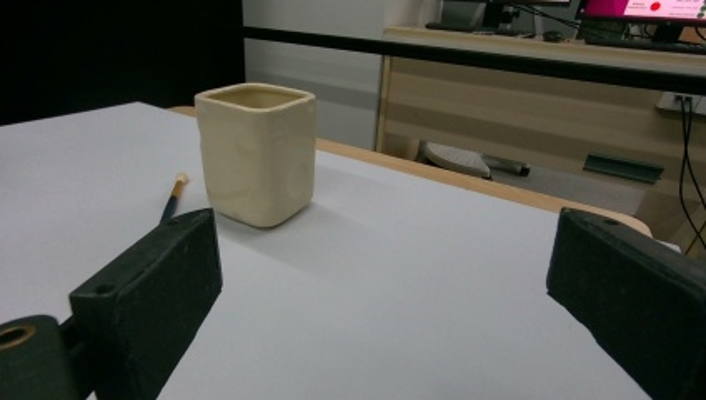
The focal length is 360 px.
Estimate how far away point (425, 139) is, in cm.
152.3
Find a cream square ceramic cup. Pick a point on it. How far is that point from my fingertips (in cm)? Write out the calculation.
Where the fingertips would meet: pixel (381, 220), depth ~ 11.2 cm
Cream square ceramic cup: pixel (255, 117), depth ~ 26.3 cm
Forward = object depth - fingertip depth = 26.3 - 11.2 = 15.1 cm
Right of the fingertips ~ -7.9 cm
Down from the fingertips ~ -6.6 cm
Distance = sqrt(forward**2 + right**2 + down**2) = sqrt(15.1**2 + (-7.9)**2 + (-6.6)**2) = 18.3 cm
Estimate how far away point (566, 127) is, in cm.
124.8
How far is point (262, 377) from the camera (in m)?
0.19
